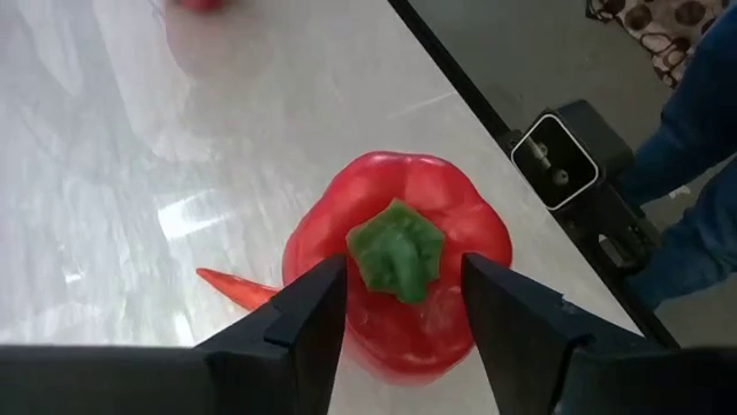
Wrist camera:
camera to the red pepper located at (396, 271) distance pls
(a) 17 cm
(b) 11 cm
b
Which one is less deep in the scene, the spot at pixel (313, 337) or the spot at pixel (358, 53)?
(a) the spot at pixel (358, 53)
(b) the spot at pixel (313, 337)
b
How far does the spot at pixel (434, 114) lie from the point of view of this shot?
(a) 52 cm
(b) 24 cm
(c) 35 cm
b
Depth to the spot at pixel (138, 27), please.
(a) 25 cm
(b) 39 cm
a
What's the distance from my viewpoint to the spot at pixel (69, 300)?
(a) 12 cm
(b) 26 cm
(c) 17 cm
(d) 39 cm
c
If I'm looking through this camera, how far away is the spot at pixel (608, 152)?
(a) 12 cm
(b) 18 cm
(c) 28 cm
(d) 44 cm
b
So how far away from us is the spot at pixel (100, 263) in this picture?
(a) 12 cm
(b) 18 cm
b
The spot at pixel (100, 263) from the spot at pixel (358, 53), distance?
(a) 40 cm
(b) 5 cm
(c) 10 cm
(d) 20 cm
d
